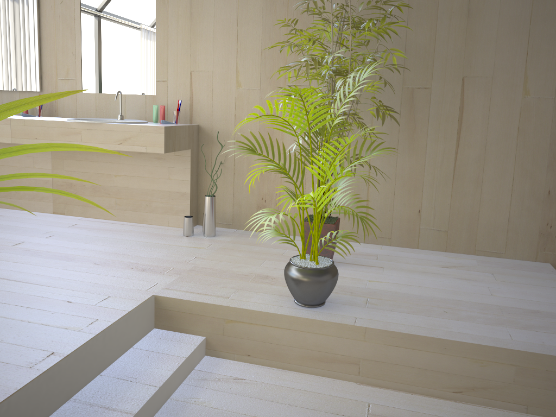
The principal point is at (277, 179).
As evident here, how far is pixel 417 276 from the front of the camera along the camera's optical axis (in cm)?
274

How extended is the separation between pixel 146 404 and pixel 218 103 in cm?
226

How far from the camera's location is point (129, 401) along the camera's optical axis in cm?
177

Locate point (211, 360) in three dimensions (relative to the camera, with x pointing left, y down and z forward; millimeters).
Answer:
(312, 848, 2256)

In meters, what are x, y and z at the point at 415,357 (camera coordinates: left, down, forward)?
(-0.58, 0.75, 2.03)

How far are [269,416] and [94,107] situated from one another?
285 cm

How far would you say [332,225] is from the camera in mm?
2781

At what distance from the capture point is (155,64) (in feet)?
12.0

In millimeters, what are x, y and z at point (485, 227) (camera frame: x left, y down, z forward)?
(-1367, 314, 3173)

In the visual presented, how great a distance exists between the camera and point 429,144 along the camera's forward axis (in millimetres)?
3196

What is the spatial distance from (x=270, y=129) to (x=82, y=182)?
1.57m

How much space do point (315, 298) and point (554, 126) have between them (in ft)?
6.38

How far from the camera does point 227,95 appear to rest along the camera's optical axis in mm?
3520

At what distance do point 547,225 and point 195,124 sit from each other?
2501 mm

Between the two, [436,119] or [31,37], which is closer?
[436,119]

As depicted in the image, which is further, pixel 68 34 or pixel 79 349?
pixel 68 34

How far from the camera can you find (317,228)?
2.16 m

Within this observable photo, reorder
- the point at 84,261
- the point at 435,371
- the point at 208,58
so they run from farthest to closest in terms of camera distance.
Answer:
1. the point at 208,58
2. the point at 84,261
3. the point at 435,371

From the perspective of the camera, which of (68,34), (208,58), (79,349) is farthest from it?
(68,34)

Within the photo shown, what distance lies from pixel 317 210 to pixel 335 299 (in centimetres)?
52

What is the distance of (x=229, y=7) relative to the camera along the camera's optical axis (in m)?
3.43

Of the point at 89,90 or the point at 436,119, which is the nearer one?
the point at 436,119

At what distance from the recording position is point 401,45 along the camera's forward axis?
3163mm
